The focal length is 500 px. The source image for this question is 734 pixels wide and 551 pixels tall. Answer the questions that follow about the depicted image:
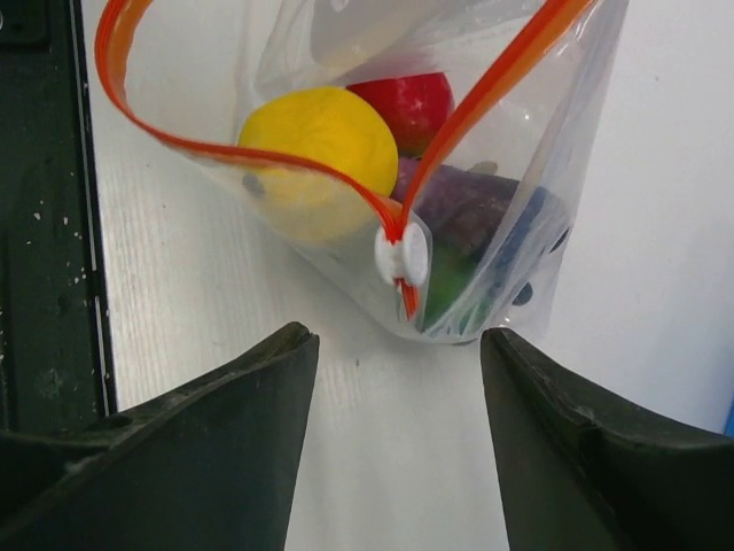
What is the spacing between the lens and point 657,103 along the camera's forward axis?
0.43 m

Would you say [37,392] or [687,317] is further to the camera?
[687,317]

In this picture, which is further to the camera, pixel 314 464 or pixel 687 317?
pixel 687 317

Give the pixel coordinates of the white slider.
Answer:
[401,254]

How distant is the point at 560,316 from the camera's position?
1.203ft

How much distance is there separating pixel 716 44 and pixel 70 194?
58.0 centimetres

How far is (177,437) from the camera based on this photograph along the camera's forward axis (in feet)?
0.23

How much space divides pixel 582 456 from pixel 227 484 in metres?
0.06

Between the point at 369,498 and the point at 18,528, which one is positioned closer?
the point at 18,528

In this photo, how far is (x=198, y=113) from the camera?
34.1cm

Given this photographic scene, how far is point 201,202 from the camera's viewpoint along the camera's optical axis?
0.33 m

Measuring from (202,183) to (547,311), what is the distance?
0.26 metres

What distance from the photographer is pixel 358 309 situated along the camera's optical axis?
0.34m

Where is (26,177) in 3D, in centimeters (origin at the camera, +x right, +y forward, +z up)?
(-20.3, 31.1, 5.9)

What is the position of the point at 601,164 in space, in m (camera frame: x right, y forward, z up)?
(0.199, 0.404, 0.094)

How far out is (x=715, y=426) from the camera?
37.6cm

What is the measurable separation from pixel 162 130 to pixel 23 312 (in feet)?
0.45

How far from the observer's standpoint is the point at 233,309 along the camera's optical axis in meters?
0.32
